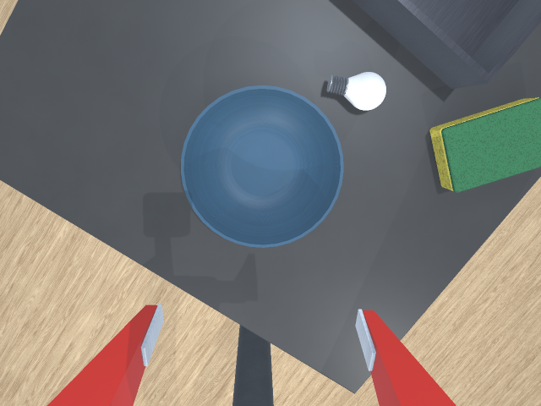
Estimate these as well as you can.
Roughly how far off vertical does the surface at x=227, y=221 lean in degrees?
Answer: 37
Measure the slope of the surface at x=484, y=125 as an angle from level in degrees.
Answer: 0
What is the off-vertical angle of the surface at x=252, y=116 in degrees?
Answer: 52
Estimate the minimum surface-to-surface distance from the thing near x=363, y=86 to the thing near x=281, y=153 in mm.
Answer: 27
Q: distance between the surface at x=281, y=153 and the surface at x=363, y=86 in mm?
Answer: 104
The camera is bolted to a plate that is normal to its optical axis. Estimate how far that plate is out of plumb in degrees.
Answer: 77
